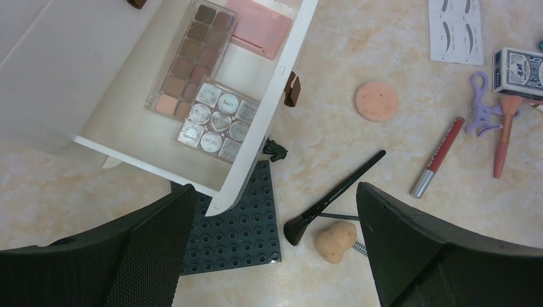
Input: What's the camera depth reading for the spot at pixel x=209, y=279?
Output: 34 centimetres
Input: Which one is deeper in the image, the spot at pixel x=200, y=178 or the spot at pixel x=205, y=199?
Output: The spot at pixel x=205, y=199
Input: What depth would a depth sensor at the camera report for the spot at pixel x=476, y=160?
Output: 38 centimetres
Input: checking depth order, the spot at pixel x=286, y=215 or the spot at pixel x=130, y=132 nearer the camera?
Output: The spot at pixel x=130, y=132
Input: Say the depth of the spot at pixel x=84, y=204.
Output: 35 centimetres
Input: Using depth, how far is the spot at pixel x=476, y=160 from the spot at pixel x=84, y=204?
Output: 53 centimetres
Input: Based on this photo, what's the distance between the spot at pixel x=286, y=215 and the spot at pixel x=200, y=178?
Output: 13 centimetres
